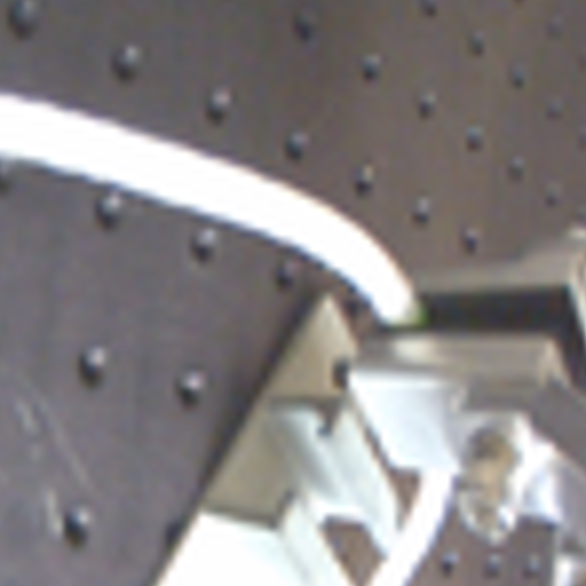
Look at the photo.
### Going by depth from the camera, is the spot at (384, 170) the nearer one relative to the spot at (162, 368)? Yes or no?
no

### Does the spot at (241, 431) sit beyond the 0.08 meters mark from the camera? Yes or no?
yes

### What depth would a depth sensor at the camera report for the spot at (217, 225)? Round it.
0.19 meters

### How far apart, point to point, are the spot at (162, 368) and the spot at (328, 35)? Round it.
0.08 meters

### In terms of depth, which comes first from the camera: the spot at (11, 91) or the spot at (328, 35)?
the spot at (11, 91)

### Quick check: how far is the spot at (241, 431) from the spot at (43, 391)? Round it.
0.05 meters

